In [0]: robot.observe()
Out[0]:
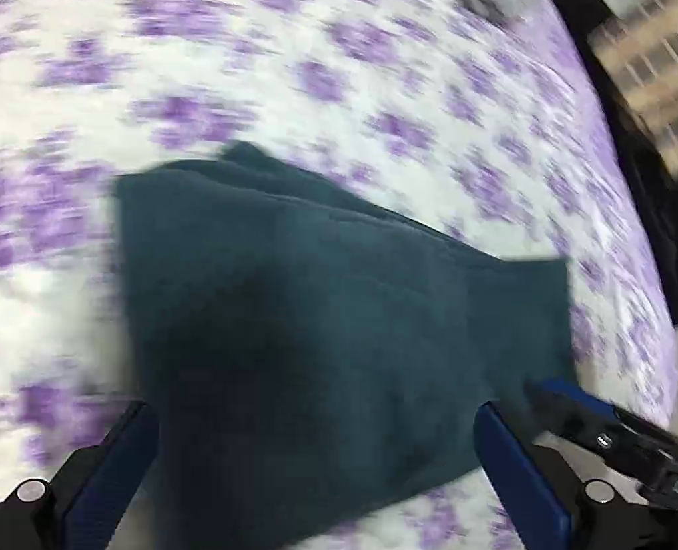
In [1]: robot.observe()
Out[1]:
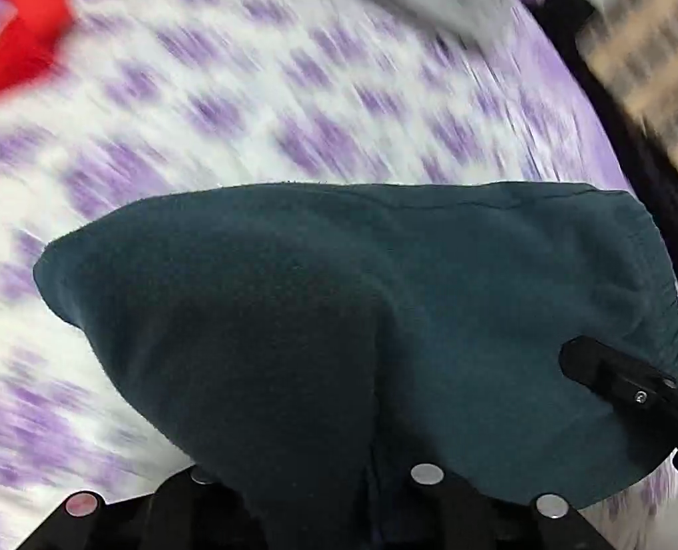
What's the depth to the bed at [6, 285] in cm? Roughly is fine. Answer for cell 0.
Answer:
13 centimetres
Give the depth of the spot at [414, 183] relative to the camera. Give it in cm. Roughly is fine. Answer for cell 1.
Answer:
32 centimetres
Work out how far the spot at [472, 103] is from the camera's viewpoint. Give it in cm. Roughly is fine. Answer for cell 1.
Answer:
42 centimetres
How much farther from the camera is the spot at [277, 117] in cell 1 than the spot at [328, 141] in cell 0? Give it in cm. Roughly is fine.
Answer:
5 centimetres
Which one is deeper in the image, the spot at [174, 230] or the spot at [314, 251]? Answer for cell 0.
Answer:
the spot at [314, 251]
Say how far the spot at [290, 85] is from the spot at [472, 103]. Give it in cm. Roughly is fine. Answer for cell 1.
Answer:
22 centimetres
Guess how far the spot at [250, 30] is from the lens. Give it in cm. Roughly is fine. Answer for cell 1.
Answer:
33 centimetres
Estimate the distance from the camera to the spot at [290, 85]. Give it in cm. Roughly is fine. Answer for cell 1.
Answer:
31 centimetres
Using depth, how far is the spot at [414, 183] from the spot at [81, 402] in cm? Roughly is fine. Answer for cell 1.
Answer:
28 centimetres
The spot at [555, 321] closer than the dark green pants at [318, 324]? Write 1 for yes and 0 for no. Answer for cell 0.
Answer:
0
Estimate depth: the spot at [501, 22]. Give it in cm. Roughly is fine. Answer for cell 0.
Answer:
51 centimetres
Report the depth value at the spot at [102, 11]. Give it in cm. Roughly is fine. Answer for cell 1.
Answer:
28 centimetres
